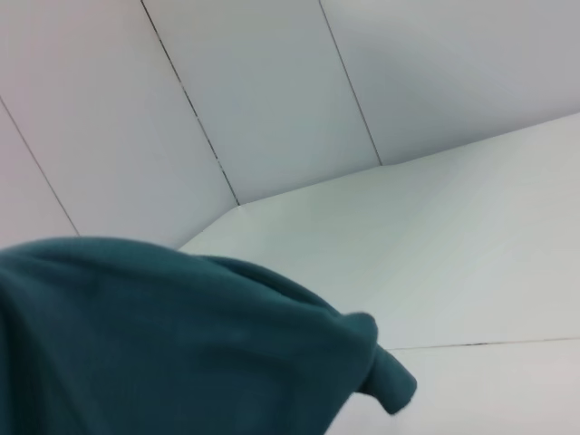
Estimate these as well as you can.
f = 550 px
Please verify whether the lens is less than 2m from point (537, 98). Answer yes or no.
yes
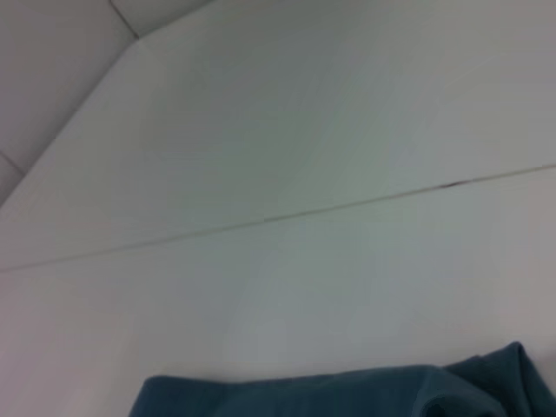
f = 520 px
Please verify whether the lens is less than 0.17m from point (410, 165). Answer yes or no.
no
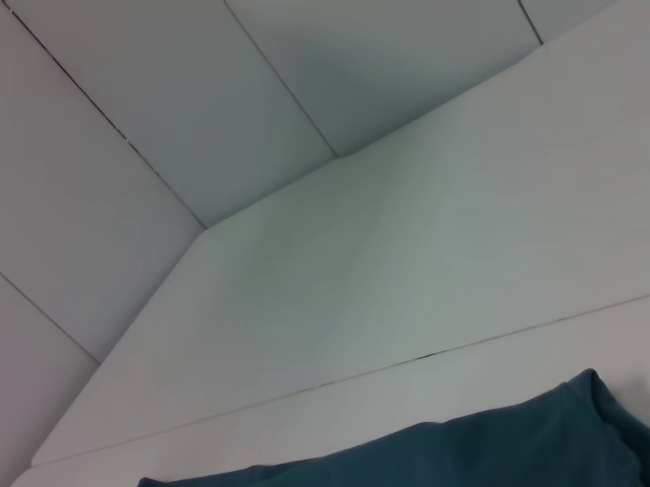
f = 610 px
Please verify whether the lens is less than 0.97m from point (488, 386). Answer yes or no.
yes
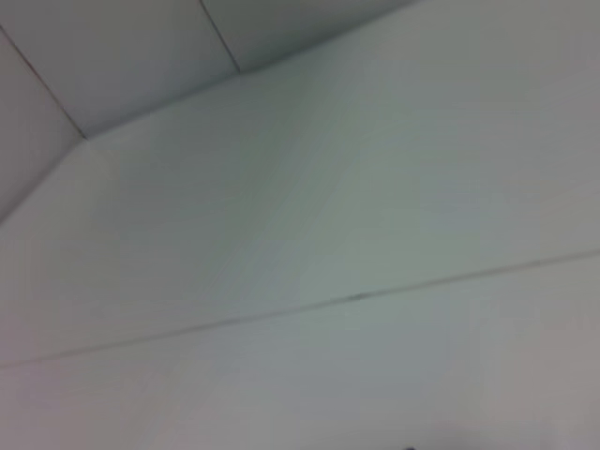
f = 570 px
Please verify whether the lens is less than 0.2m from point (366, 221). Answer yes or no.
no
